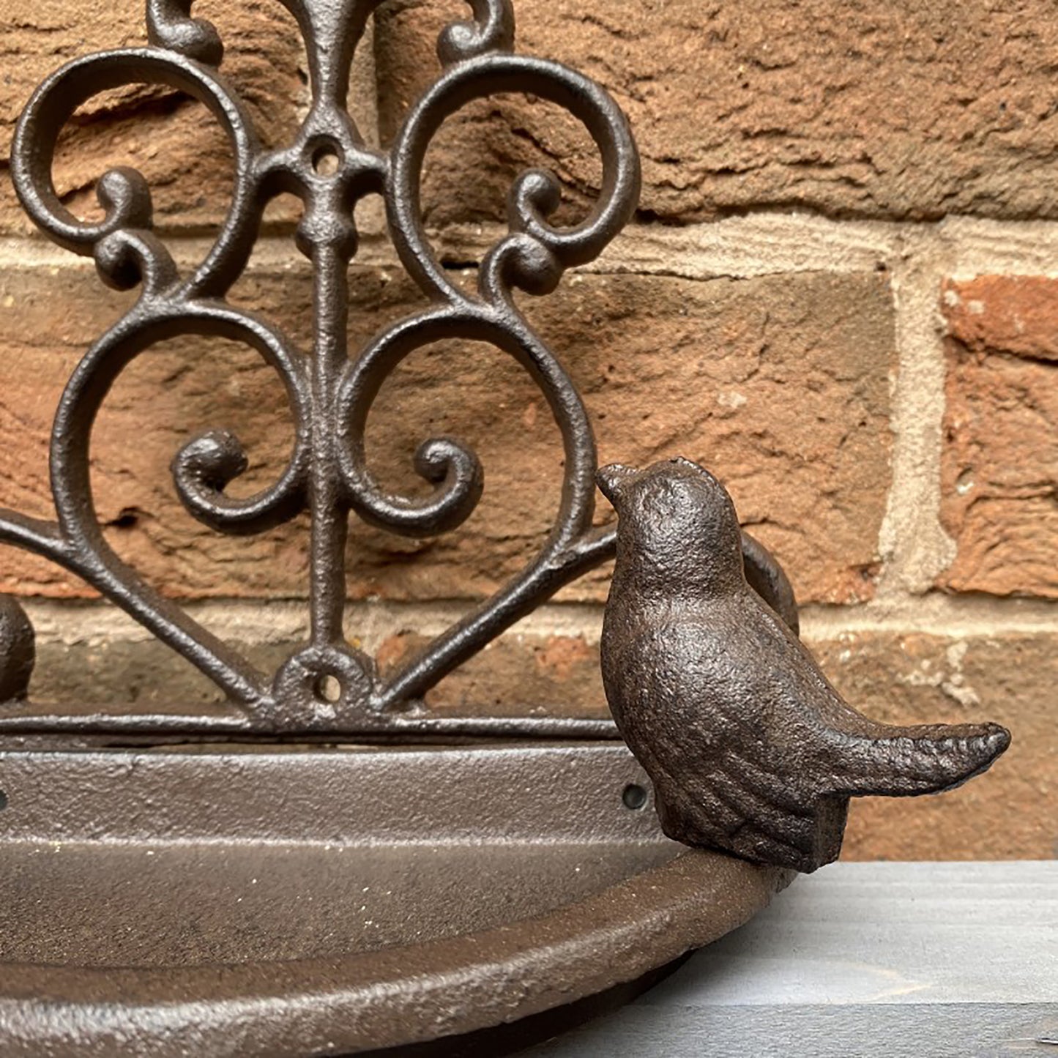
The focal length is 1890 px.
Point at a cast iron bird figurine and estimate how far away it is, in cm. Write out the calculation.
Position in the image: (741, 691)
Endpoints: (598, 475), (842, 831)
Span in pixels = sqrt((842 - 598)**2 + (831 - 475)**2) = 432 px
Actual span ~ 7.2 cm
Distance from the camera = focal length * actual span / span in pixels = 1890 * 7.2 / 432 = 31.5 cm
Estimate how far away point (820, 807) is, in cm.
31.1
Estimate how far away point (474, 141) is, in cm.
42.5
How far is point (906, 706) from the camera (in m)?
0.43
